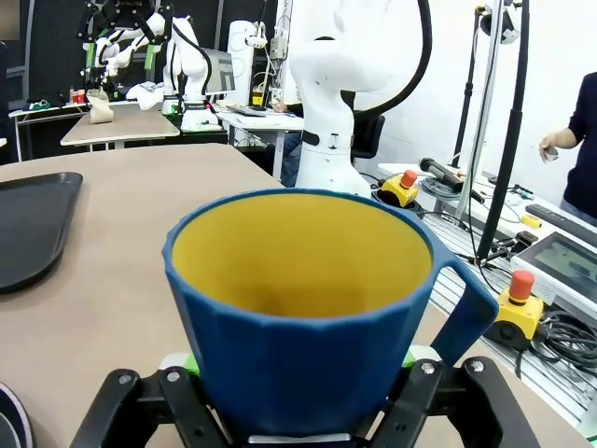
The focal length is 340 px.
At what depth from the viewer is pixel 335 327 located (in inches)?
2.44

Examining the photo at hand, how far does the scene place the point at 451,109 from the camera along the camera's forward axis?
8.130 feet

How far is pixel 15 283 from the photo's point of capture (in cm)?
21.4

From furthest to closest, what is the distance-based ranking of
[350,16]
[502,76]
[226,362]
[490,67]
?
[502,76]
[350,16]
[490,67]
[226,362]

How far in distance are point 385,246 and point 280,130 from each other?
1895 mm

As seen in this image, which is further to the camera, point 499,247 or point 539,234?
point 539,234

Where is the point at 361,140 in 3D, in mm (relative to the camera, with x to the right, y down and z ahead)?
(573, -817, 2952)

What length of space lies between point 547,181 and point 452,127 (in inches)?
38.29

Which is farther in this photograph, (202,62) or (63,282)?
(202,62)

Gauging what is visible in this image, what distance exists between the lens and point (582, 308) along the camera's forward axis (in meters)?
0.432

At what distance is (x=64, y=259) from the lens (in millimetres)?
277

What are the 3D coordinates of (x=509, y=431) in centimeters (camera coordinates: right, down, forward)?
(5.5, 5.2, 6.4)

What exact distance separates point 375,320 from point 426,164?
3.503ft

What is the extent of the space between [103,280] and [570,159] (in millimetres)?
2343

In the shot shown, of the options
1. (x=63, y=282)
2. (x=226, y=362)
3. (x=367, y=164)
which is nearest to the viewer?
(x=226, y=362)

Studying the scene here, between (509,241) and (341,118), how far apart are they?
0.485m

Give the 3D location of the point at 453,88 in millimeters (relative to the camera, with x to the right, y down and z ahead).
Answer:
(1280, -1171, 2404)

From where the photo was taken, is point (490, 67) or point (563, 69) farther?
point (563, 69)

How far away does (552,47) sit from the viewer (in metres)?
1.484

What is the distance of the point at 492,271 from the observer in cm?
62.2

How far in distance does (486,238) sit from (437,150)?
2.413m

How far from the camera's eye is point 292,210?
0.121 m

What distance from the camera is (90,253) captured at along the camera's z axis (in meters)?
0.292
